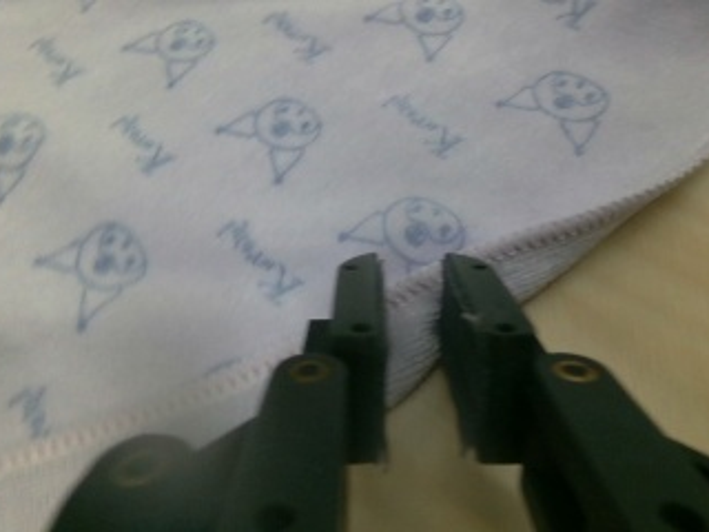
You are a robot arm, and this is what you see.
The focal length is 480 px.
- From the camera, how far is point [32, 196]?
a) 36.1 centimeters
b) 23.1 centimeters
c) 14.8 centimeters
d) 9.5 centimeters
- c
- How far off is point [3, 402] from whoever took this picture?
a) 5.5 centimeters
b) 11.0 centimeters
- b
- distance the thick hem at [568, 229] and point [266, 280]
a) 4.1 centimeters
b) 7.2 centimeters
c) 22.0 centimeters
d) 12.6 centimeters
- b
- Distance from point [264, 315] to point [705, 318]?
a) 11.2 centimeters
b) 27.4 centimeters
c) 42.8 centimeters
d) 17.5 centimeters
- a
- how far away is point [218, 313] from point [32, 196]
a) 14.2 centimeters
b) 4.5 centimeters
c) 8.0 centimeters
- c
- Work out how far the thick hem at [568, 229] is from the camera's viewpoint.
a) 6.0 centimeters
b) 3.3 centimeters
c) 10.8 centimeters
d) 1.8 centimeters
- c
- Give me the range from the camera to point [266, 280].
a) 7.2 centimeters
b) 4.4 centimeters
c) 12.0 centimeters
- c
